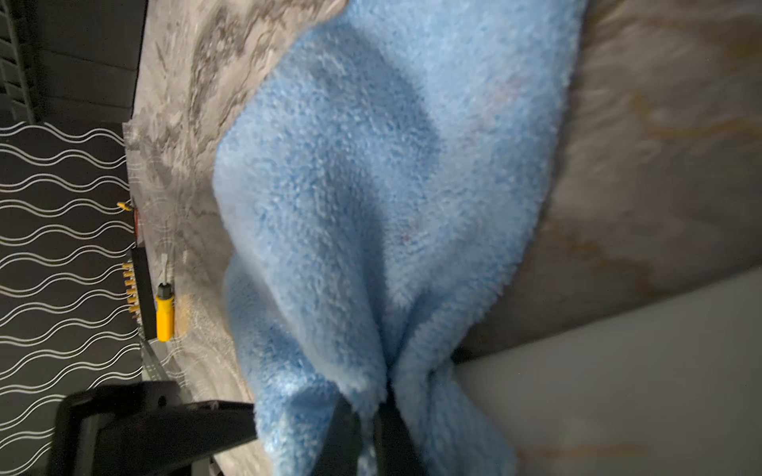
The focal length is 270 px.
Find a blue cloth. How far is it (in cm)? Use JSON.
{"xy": [414, 96], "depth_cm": 7.9}
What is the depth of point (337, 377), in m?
0.08
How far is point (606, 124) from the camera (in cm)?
5.9
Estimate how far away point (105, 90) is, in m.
0.37
